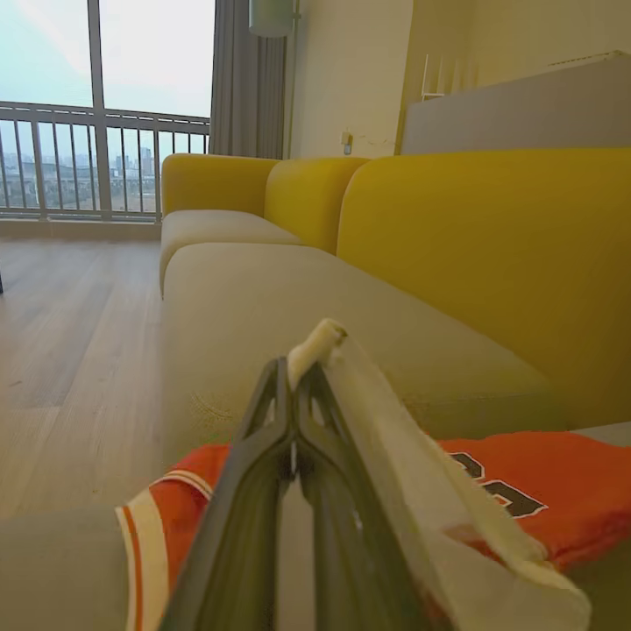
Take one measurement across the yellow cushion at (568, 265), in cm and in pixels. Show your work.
Actual size ≈ 43.4 cm
Edge pixels: (567, 150), (570, 413)
Size in pixels = √((570 − 567)² + (413 − 150)²) = 263 px
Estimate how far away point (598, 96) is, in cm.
89.6
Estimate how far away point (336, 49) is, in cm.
225.3
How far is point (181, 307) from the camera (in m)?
0.828
